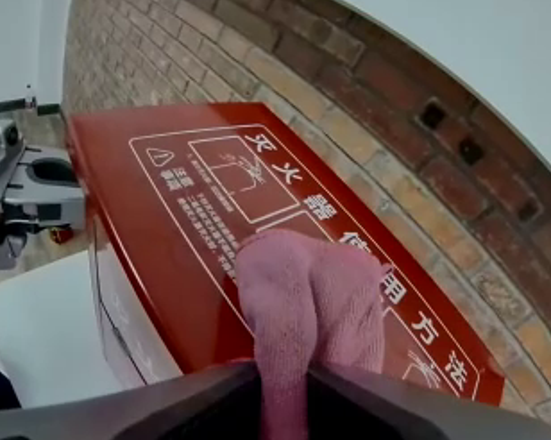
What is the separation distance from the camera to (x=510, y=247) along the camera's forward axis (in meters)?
0.326

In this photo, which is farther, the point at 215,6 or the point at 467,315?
the point at 215,6

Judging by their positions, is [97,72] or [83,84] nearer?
[97,72]

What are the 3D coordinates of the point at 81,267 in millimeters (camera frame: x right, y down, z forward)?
(-478, 112, 582)

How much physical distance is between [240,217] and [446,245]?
38.1 centimetres

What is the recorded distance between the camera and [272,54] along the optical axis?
0.513 m

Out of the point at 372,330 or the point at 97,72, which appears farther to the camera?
the point at 97,72

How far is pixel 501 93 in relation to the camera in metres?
0.196

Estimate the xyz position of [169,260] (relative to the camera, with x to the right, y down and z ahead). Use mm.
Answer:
(-53, 20, 129)

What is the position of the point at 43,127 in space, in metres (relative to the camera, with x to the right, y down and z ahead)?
(-1.894, -0.768, 1.788)

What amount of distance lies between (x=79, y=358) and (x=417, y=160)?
741 millimetres

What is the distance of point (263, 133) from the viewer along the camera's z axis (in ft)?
0.798

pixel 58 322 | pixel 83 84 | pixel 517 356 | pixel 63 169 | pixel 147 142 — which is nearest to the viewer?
pixel 147 142

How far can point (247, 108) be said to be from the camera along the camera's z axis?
0.868 ft

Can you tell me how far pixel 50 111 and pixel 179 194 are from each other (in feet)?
9.002

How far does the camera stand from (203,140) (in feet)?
0.659

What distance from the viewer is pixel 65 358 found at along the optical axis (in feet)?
1.445

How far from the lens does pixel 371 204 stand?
1.531ft

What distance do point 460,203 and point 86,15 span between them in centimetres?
196.7

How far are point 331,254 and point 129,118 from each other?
175 millimetres

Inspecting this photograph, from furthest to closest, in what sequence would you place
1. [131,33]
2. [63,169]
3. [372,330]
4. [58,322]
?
[131,33], [58,322], [63,169], [372,330]

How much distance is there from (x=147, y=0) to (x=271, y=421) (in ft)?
3.809

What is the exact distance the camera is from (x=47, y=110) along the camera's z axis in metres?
1.874
